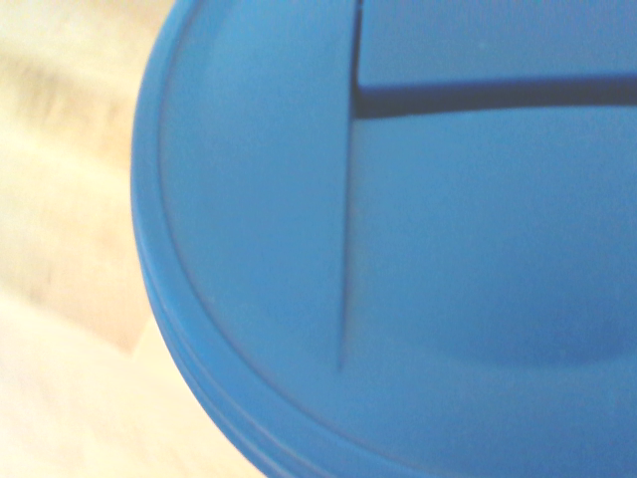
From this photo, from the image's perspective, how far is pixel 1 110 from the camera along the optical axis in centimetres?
29.8

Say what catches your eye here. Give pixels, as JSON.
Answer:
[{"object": "blue lid", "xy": [398, 250]}]
